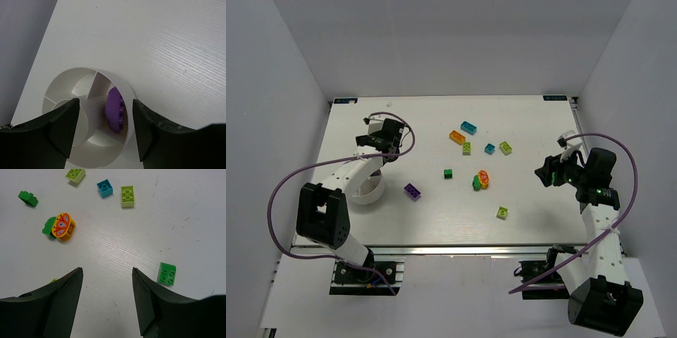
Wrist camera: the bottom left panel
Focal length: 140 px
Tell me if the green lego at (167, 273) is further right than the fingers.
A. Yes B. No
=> A
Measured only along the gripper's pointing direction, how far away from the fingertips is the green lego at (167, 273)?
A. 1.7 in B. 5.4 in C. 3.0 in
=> C
